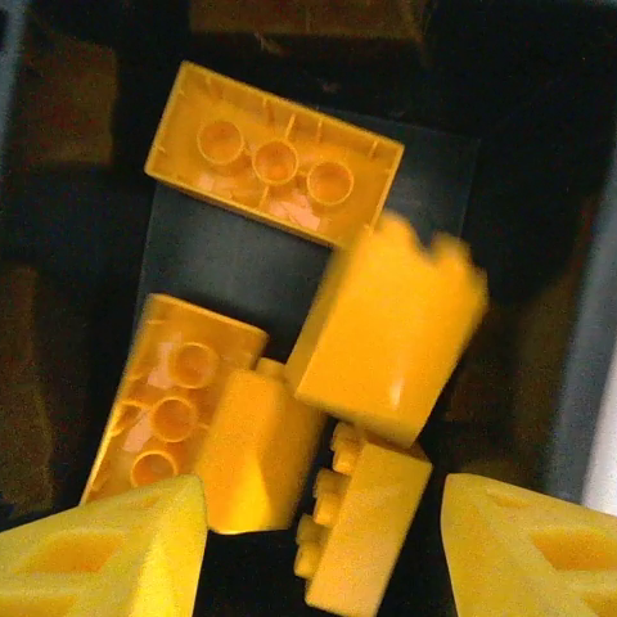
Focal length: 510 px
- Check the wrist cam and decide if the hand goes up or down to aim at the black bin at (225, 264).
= up
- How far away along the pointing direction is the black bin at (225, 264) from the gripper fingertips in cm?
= 8.3
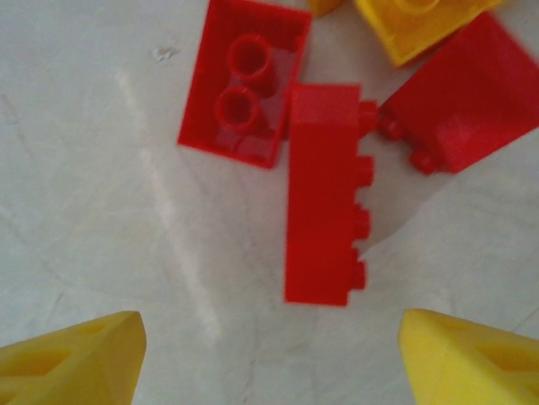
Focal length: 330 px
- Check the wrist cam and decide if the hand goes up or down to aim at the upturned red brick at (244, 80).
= up
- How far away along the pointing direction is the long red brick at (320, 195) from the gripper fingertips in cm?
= 1.7
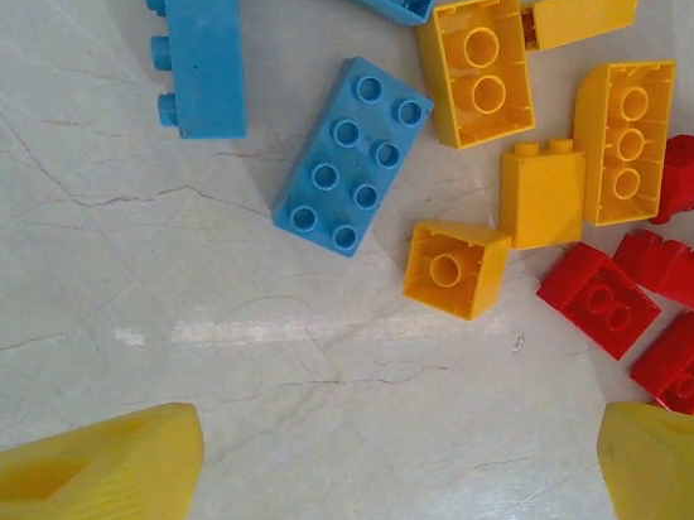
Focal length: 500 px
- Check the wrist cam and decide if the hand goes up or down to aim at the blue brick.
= up
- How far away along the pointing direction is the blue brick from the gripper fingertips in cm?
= 9.7
